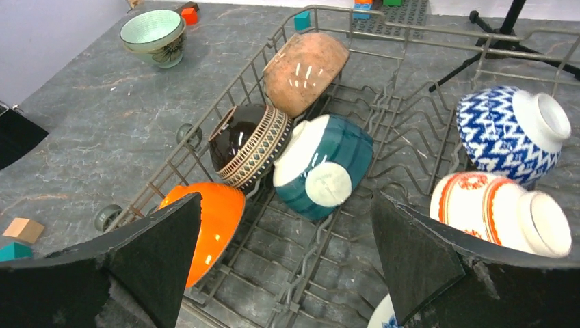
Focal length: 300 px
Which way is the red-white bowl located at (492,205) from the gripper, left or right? Right, as far as I can tell.
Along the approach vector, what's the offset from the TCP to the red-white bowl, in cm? That'd be 3.8 cm.
